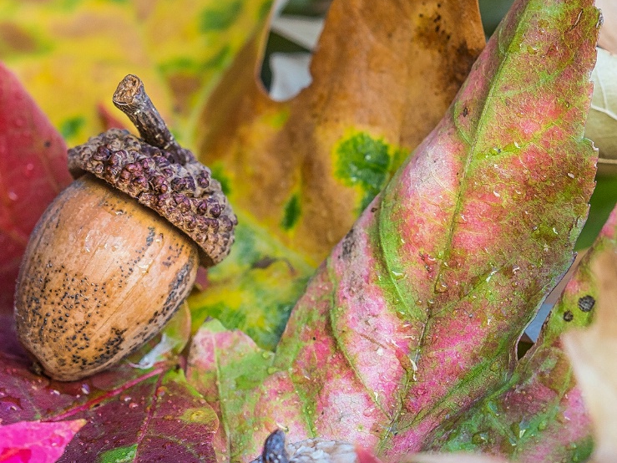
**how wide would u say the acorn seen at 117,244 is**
1.4 centimeters

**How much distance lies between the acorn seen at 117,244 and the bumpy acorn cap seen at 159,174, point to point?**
0.7 centimeters

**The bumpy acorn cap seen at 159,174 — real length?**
1.6 centimeters

